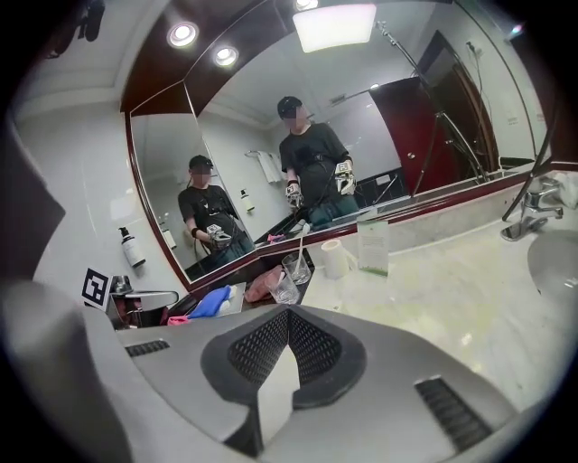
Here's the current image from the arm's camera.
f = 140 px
Q: distance between the toothbrush @ [302, 239] and the spot at [259, 188]? A rough figure will do.
Answer:
About 94 centimeters
So how far away from us is the toothbrush @ [302, 239] in this picture? A rough figure will do.
Answer:
About 46 centimeters
Identify whichever of the spot at [391, 165] and the spot at [292, 254] lies farther from the camera.
Answer:
The spot at [391, 165]
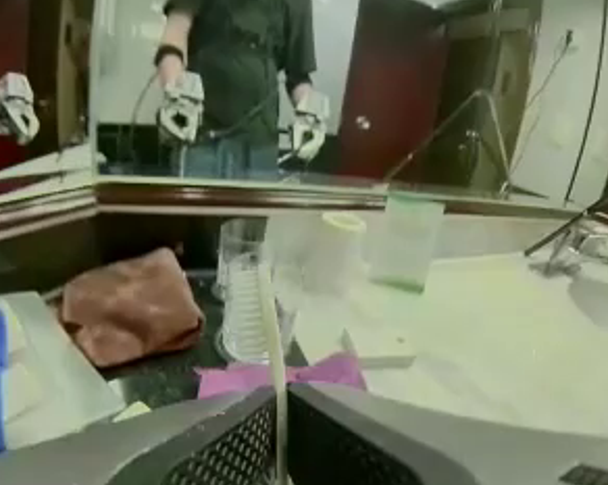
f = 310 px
Q: distance between the spot at [367, 242] and the white cup @ [336, 250]? A rough figure will do.
Answer:
About 10 centimeters
So how far away from us is the spot at [105, 277] in this picture? A rough figure will do.
Answer:
About 33 centimeters
Identify whichever of the spot at [367, 242] and the spot at [51, 288] lies farther from the camera.
Answer:
The spot at [367, 242]
